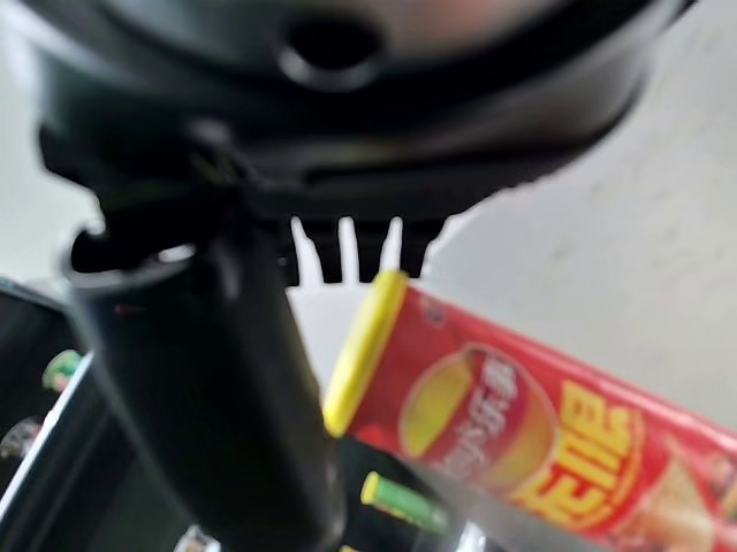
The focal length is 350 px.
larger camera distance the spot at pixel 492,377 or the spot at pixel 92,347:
spot at pixel 492,377
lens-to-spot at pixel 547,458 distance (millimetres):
113
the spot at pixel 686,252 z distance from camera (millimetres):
278
